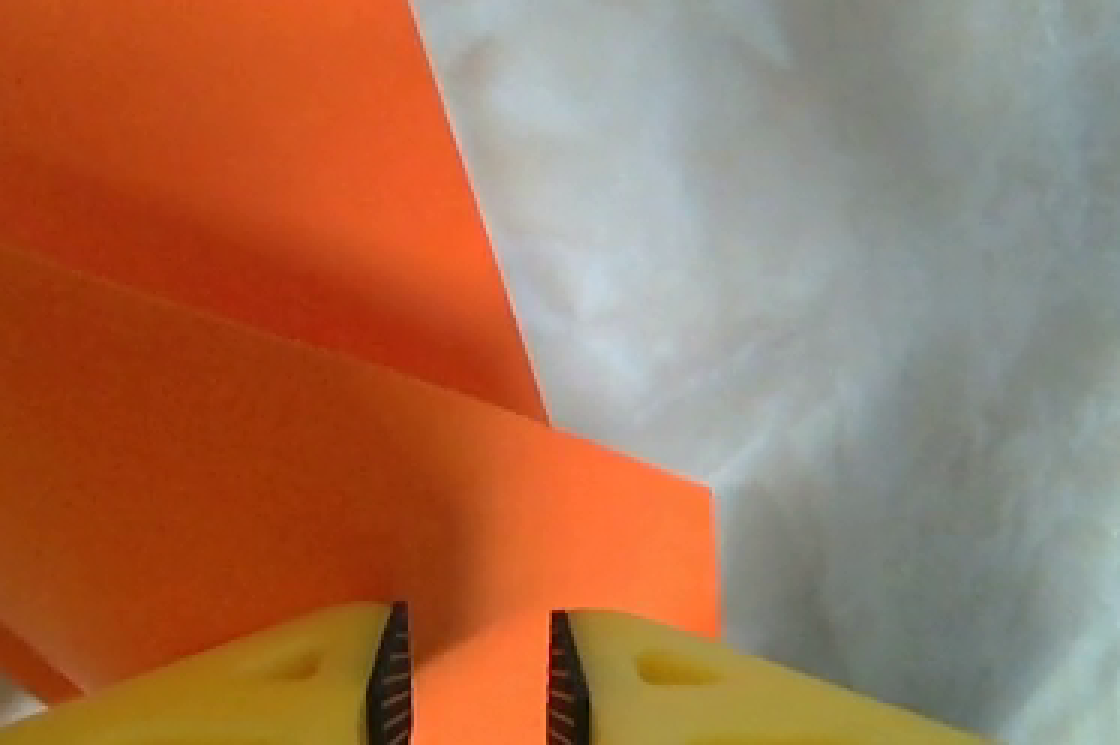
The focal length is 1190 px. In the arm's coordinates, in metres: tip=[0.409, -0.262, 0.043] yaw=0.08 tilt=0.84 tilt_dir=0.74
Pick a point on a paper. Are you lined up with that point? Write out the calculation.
Paper: pixel (136, 316)
Spot straight below the gripper: (306, 593)
Gap right in the image ≈ -0.024 m
Gap up in the image ≈ 0.027 m
Image right, in the arm's axes = (cos(yaw), sin(yaw)) = (cos(0.08), sin(0.08)) = (0.997, 0.080)
Image up, in the arm's axes = (-sin(yaw), cos(yaw)) = (-0.080, 0.997)
Move = gap right · image right + gap up · image up = -0.024 · (0.997, 0.080) + 0.027 · (-0.080, 0.997) = (-0.026, 0.025) m
Goal = tip + move = (0.409, -0.262) + (-0.026, 0.025) = (0.383, -0.237) m
Distance to move = √((-0.026)² + 0.025²) = 0.036 m
Lined up (within 0.02 m)? 0.036 ≥ 0.02, so no
